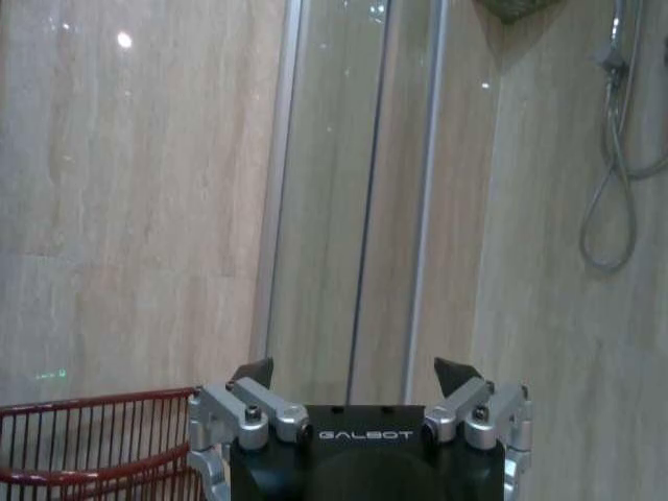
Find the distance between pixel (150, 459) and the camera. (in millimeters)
535 mm
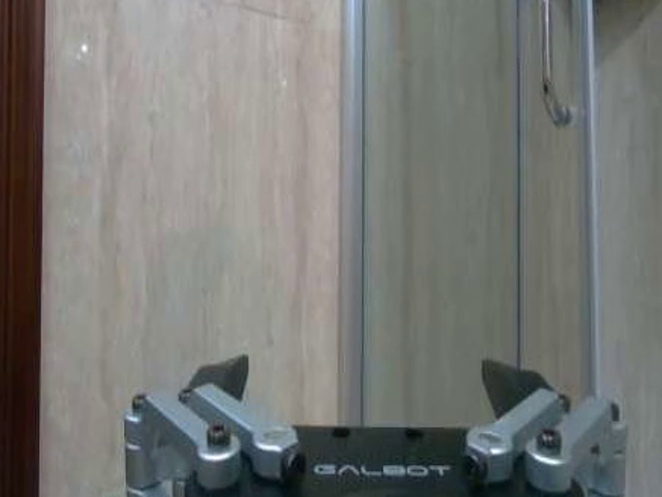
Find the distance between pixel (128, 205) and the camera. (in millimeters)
766 mm
